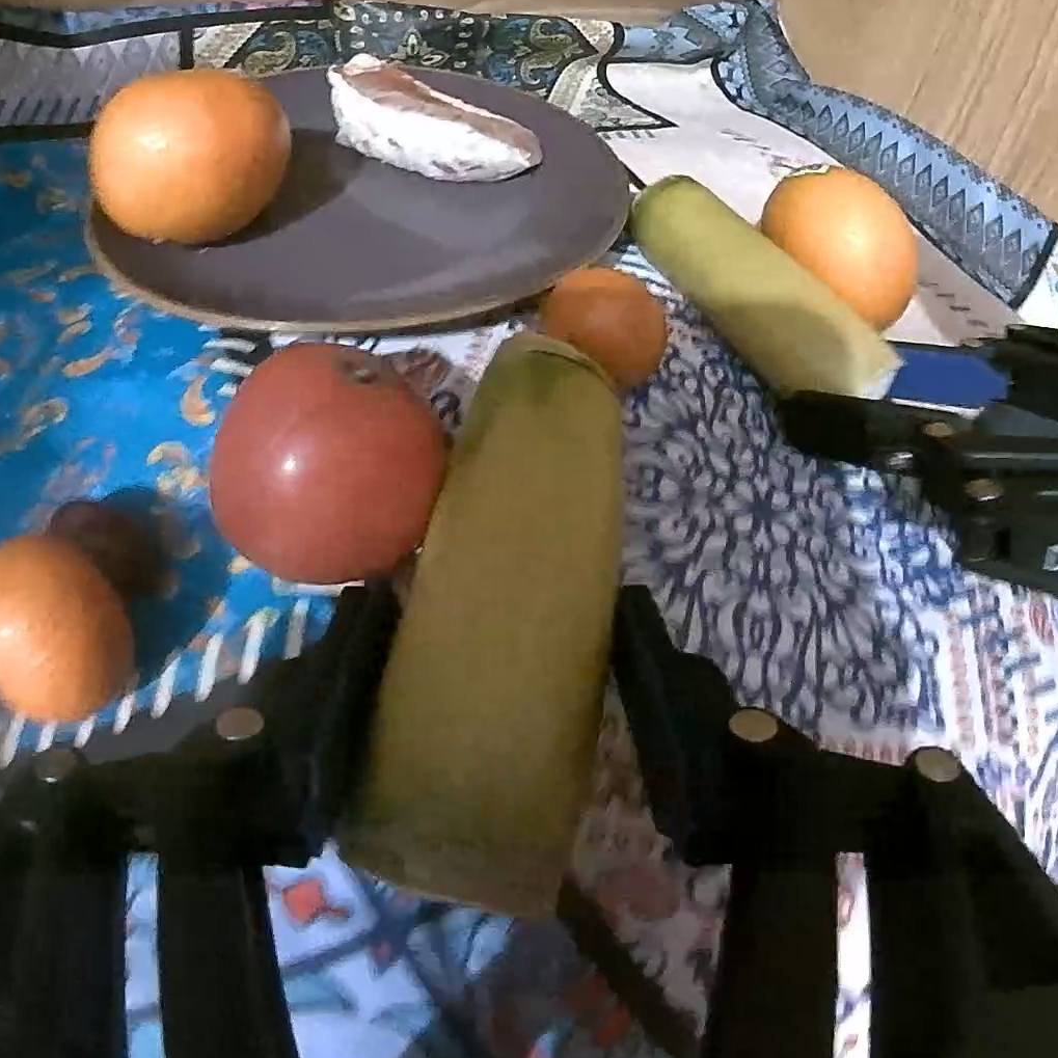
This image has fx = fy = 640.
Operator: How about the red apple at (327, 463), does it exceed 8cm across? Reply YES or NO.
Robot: NO
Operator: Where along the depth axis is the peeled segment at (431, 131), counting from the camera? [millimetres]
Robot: about 212mm
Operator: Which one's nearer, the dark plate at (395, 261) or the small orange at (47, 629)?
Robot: the small orange
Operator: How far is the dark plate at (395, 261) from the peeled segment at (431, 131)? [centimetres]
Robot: about 5.8cm
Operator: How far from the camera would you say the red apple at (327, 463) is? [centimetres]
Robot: about 10.1cm
